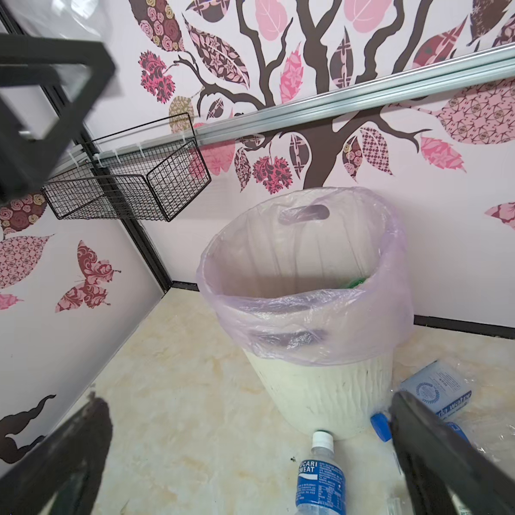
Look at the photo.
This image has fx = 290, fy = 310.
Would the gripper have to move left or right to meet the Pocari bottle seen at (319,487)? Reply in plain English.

To center on the Pocari bottle seen at (319,487), the arm must translate right.

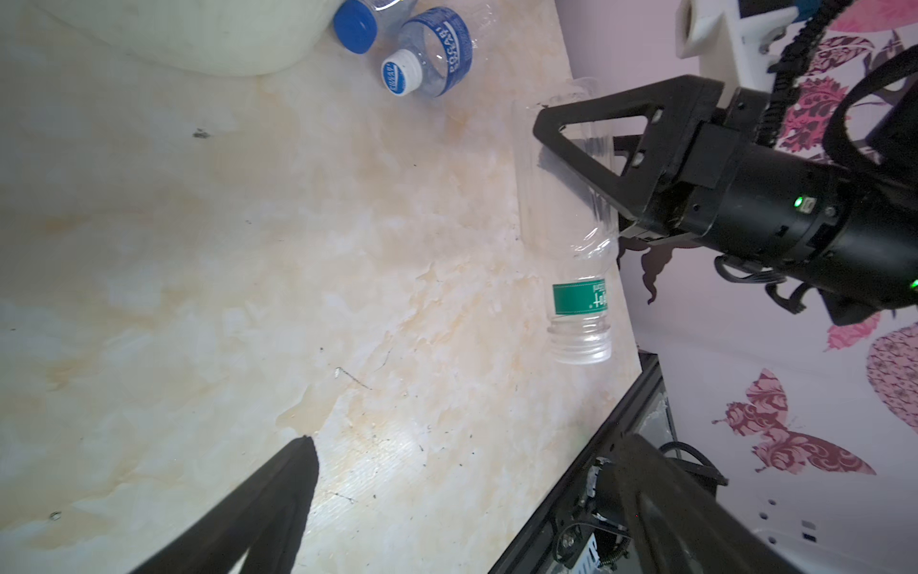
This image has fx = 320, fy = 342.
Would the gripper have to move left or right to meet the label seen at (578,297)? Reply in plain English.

To center on the label seen at (578,297), the arm must translate right.

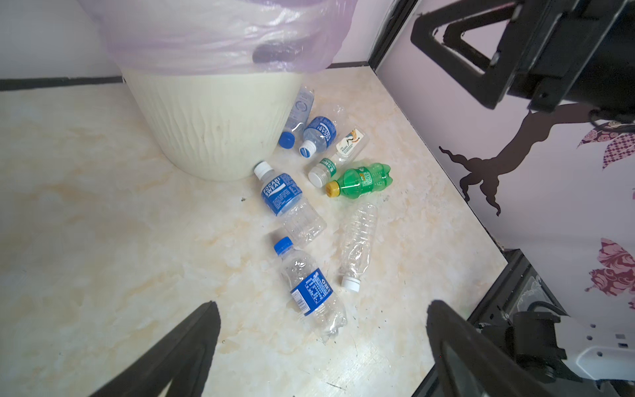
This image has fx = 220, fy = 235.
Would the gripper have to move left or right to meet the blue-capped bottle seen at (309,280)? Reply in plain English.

To center on the blue-capped bottle seen at (309,280), the arm must translate left.

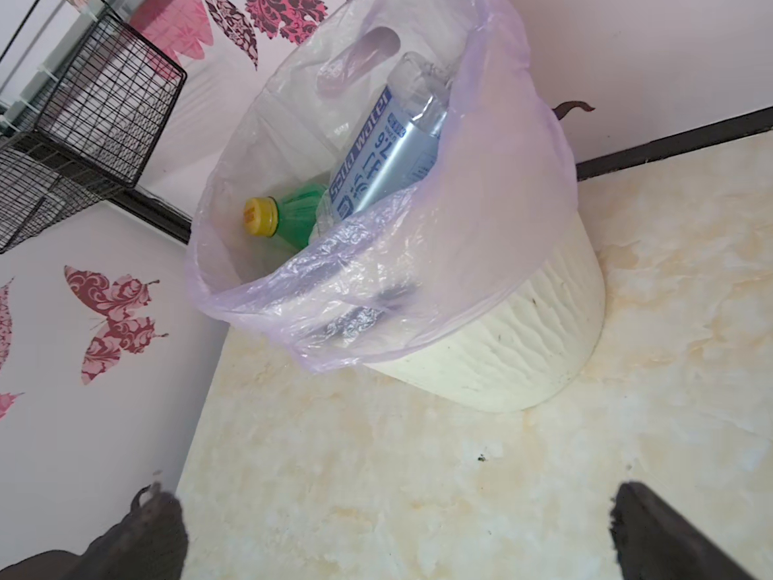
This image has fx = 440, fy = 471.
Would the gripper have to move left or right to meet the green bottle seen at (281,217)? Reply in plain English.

To center on the green bottle seen at (281,217), the arm must translate left.

